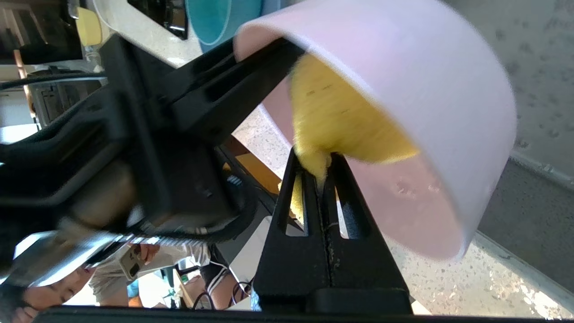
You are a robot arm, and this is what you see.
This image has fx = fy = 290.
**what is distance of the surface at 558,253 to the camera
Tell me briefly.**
Estimated at 0.255 meters.

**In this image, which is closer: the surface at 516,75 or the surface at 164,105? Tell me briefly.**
the surface at 164,105

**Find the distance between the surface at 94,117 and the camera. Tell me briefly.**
About 0.122 meters from the camera.

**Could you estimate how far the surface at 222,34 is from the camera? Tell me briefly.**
Depth: 0.405 meters.

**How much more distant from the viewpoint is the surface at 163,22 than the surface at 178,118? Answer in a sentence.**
It's 0.487 meters deeper.

